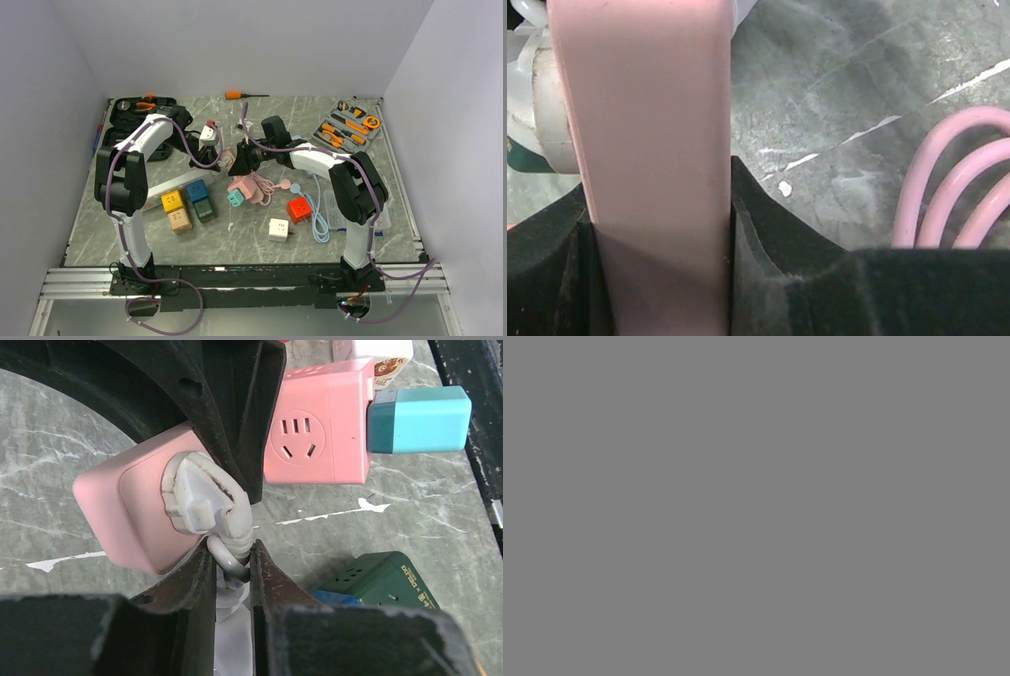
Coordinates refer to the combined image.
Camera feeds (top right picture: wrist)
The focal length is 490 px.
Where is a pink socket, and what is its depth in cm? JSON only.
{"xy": [642, 62], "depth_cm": 7.4}
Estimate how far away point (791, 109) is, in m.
0.237
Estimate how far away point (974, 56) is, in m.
0.194
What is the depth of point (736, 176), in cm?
12.2
